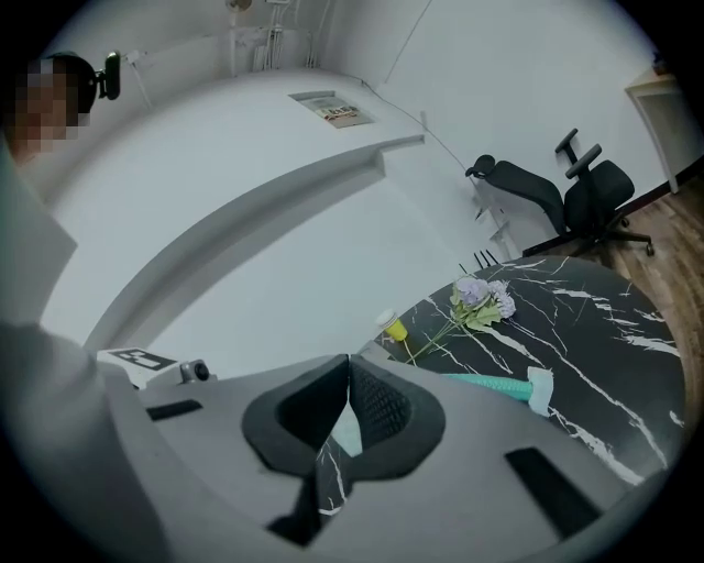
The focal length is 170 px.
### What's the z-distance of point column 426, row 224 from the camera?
roughly 98.8 cm

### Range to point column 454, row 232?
roughly 92.3 cm

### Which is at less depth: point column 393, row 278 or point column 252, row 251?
point column 252, row 251

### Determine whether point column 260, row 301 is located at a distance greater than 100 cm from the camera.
nope

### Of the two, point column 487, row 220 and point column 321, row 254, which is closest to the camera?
point column 321, row 254

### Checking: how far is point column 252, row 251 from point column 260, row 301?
roughly 21.2 cm

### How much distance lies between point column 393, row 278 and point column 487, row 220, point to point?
roughly 97.1 cm

